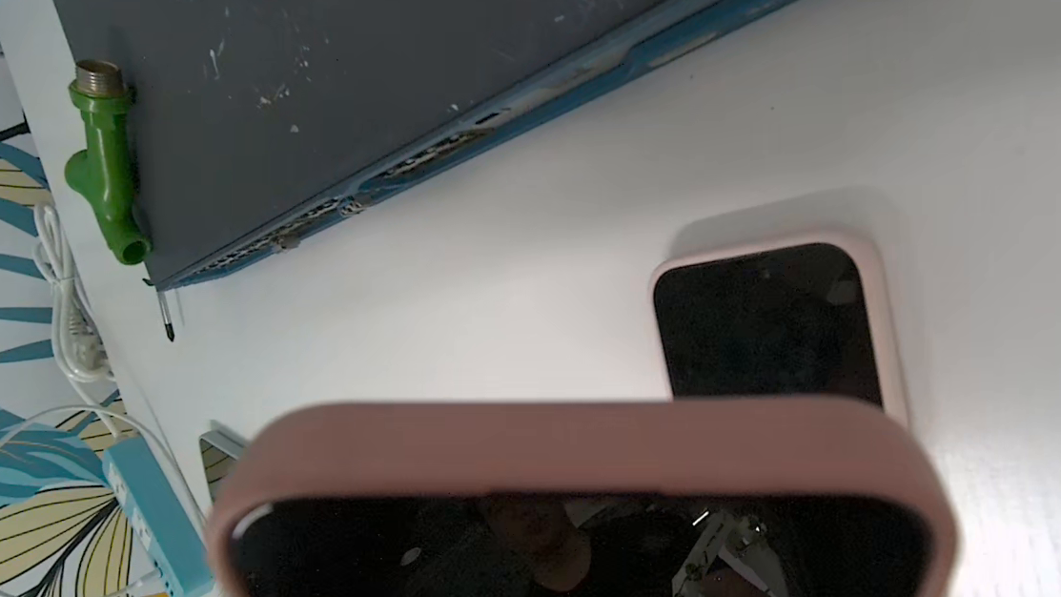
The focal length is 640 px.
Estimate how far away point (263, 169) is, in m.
0.292
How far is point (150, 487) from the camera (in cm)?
61.6
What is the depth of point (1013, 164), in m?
0.163
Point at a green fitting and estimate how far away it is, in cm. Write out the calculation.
Location: (98, 173)
Endpoints: (89, 60), (112, 253)
Size in pixels = sqrt((112 - 89)^2 + (253 - 60)^2) = 194 px
Actual size ≈ 10.3 cm
Distance = focal length * actual size / size in pixels = 640 * 10.3 / 194 = 34.0 cm
